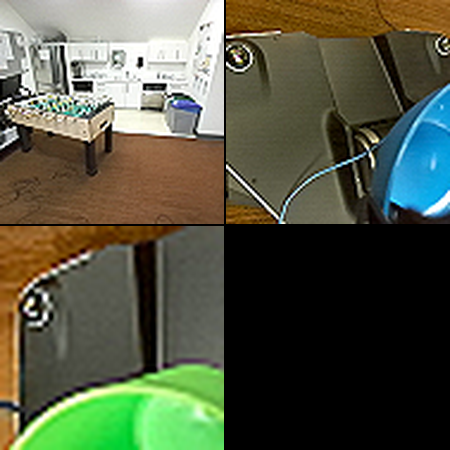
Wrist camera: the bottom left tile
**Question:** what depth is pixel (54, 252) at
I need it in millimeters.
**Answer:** Around 1005mm.

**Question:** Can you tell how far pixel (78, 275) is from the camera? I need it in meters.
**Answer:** 0.643m from the camera.

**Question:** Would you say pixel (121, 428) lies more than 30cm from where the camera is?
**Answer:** no

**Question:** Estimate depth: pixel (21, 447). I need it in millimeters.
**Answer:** Its depth is about 133mm.

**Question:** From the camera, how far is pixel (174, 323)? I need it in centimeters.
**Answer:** Its depth is about 56.5cm.

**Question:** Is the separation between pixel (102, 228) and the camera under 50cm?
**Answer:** no

